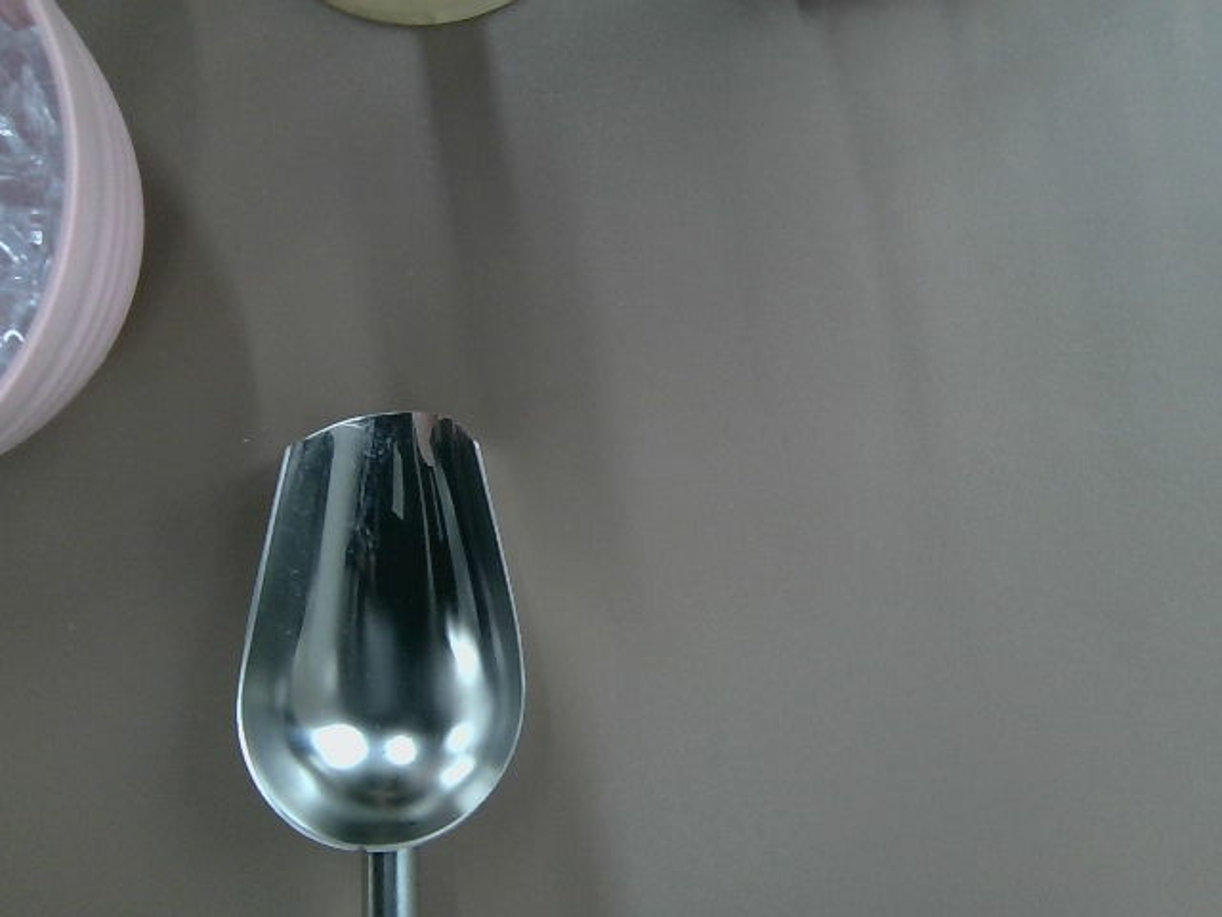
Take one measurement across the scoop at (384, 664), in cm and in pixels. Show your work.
Real span ≈ 9.7 cm
Opposite edges: (241, 664), (524, 664)
Span in pixels = 524 − 241 = 283 px
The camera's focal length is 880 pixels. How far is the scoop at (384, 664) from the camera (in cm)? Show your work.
Distance = focal length × real span ÷ span in pixels = 880 × 9.7 ÷ 283 = 30.2 cm
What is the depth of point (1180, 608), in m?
0.33
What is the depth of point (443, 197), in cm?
33.4
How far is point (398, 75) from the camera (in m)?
0.33
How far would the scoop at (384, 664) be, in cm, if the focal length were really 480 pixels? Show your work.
Distance = focal length × real span ÷ span in pixels = 480 × 9.7 ÷ 283 = 16.5 cm
